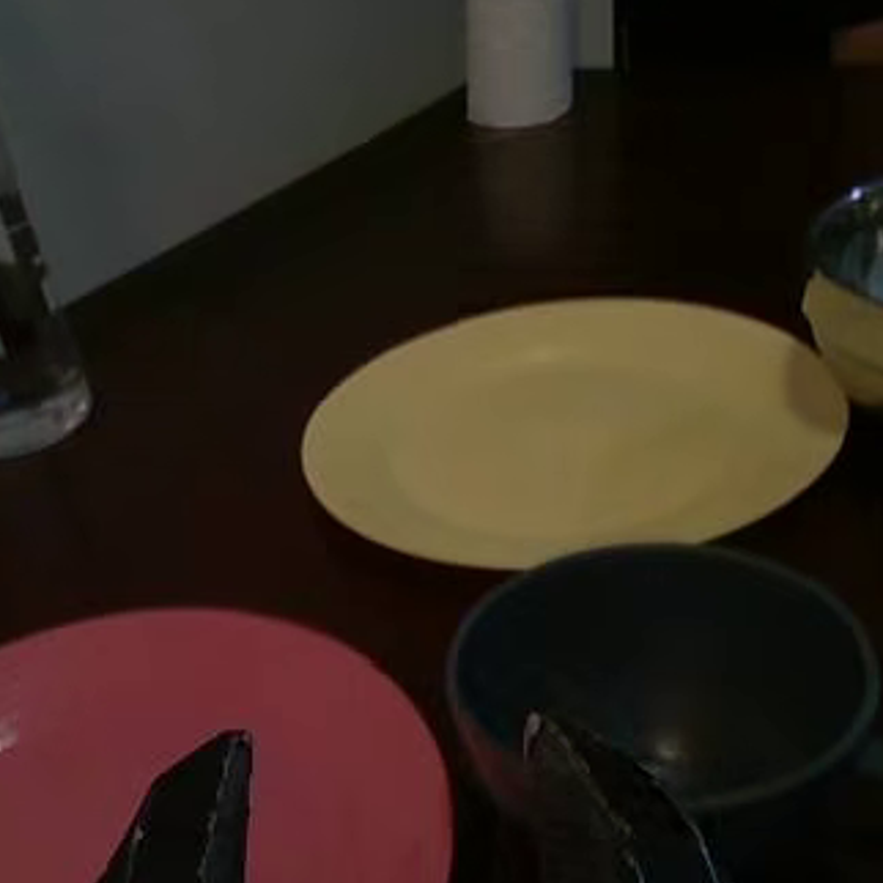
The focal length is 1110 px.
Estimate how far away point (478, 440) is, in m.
0.456
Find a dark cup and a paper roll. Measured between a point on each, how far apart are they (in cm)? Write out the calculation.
Dark cup: pixel (711, 662), depth ≈ 28.3 cm
Paper roll: pixel (516, 4), depth ≈ 74.8 cm
Offset in the image plane ≈ 42.5 cm
Depth offset = 74.8 - 28.3 = 46.5 cm
Straight-line distance = sqrt(offset in the image plane^2 + depth offset^2) = sqrt(42.5^2 + 46.5^2) = 63.0 cm
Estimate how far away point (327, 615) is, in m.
0.379
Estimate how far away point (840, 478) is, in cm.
38.8
